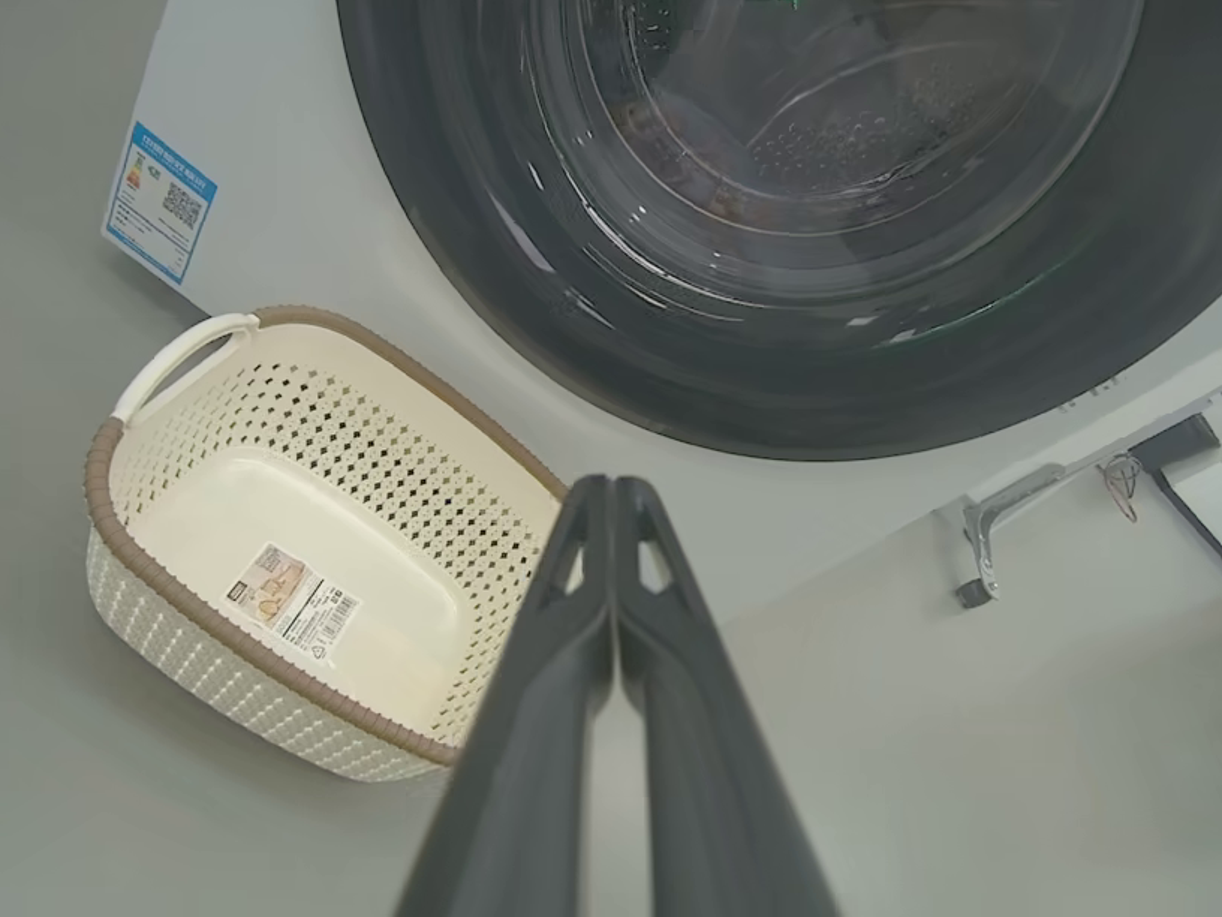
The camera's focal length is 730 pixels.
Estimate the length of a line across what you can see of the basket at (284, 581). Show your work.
Real span ≈ 25.0 cm
Edge pixels: (206, 702), (424, 368)
Span in the image = √((424 - 206)² + (702 - 368)²) = 399 px
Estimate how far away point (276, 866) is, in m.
0.426
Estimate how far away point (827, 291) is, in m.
0.451
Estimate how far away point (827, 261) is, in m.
0.461
